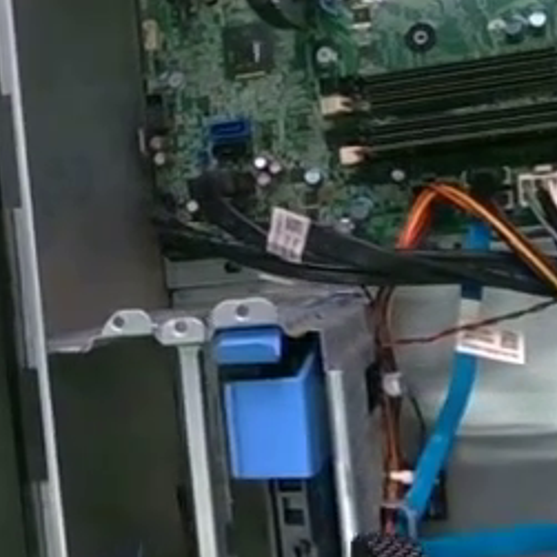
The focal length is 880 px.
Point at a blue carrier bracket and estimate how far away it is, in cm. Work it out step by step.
Position in the image: (271, 371)
Opposite edges: (263, 327), (284, 478)
Size in pixels = √((284 - 263)² + (478 - 327)²) = 152 px
Physical size ≈ 4.1 cm
Depth = focal length · physical size / size in pixels = 880 · 4.1 / 152 = 23.7 cm
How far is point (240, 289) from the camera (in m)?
0.392
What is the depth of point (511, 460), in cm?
36.5
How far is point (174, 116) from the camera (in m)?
0.390
